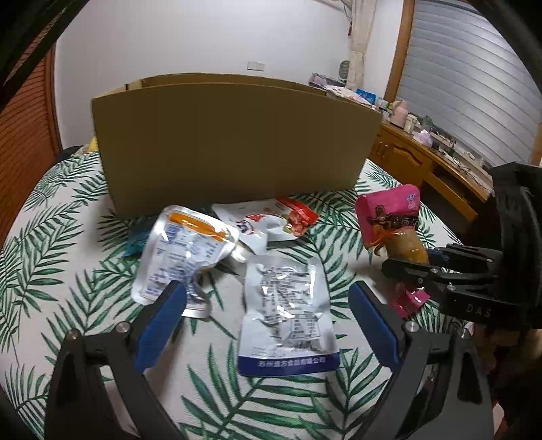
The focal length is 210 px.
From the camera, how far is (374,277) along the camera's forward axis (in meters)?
0.18

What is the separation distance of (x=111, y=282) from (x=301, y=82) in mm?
2378

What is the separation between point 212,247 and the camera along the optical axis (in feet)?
0.48

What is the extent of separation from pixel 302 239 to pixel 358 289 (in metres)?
0.10

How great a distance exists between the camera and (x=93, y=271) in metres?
0.12

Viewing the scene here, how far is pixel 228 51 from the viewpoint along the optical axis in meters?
1.36

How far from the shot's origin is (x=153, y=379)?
0.09 meters

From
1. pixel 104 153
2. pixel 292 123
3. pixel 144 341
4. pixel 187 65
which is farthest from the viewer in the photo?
pixel 187 65

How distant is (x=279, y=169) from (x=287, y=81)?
270 millimetres

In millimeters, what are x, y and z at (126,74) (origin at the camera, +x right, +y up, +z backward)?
(-1216, 1283, -1086)

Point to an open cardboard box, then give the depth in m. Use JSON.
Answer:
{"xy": [234, 142], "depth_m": 0.168}

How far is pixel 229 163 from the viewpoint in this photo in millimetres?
182

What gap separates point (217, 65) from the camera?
55.89 inches

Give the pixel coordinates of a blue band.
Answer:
(289, 365)

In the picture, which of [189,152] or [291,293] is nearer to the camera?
[291,293]

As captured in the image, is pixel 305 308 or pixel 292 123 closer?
pixel 305 308

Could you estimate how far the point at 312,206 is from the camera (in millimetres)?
239

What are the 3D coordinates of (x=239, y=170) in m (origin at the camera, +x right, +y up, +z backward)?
(-0.028, 0.052, -0.193)

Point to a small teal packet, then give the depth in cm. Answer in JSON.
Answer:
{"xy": [137, 242], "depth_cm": 14.7}

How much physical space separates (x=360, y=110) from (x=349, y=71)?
2053 mm
